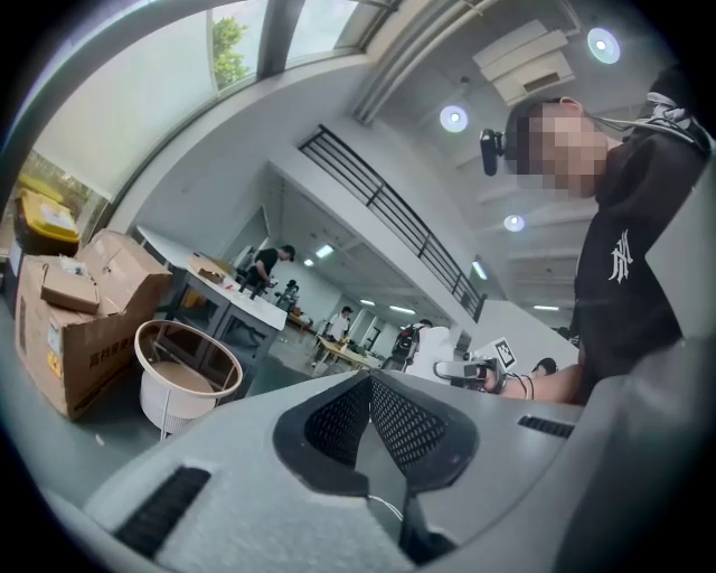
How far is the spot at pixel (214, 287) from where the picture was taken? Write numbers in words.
three feet

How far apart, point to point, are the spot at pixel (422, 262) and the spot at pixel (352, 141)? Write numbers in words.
ten feet

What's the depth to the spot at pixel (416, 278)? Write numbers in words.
eleven feet

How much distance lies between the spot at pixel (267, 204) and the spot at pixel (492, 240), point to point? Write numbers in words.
twenty-two feet

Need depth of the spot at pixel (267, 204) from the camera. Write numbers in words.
eleven feet

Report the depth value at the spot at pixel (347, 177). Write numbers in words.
nine feet

